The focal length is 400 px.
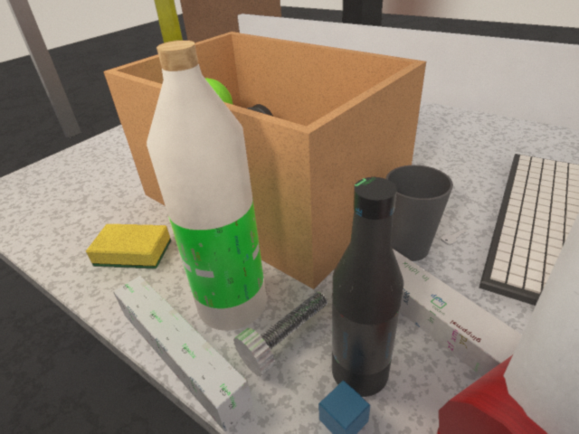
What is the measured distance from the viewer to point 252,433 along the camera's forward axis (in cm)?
38.1

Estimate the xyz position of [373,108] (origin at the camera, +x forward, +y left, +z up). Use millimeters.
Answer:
(469, -98, 128)

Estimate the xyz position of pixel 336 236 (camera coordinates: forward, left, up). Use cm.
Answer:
(51.7, -6.1, -2.5)

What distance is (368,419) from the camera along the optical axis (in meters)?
0.380

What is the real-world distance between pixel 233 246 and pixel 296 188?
0.311ft

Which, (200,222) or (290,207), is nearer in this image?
(200,222)

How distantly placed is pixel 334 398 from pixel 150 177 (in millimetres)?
469

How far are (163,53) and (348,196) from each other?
27.5 centimetres

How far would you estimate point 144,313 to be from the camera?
1.463ft

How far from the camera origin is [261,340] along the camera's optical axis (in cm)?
40.9

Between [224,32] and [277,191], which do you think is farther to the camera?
[224,32]

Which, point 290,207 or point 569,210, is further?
point 569,210

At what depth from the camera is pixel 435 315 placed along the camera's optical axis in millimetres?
431

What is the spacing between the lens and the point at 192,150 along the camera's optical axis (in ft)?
1.098

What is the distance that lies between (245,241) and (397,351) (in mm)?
206

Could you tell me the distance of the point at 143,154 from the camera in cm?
64.4

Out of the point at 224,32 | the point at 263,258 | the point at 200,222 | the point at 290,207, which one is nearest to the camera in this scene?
the point at 200,222

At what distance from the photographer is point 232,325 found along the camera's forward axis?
1.549 ft

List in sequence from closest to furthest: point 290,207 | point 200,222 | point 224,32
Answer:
point 200,222 < point 290,207 < point 224,32

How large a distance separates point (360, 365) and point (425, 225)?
0.692 feet

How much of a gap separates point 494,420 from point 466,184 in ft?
1.683

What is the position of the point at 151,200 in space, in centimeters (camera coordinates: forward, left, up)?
(70.9, 24.4, 3.0)

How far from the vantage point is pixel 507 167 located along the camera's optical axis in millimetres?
724
